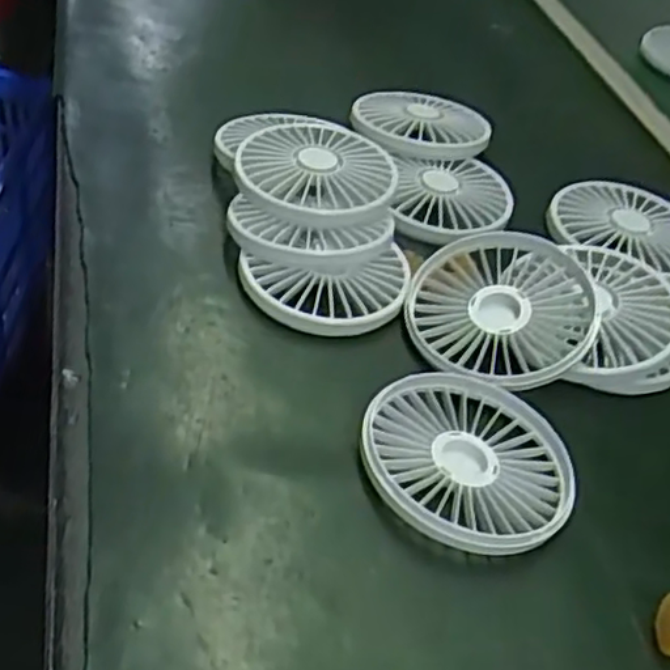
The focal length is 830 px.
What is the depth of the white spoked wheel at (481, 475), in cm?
35.3
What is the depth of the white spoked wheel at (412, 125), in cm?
53.2
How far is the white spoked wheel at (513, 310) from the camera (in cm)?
41.7
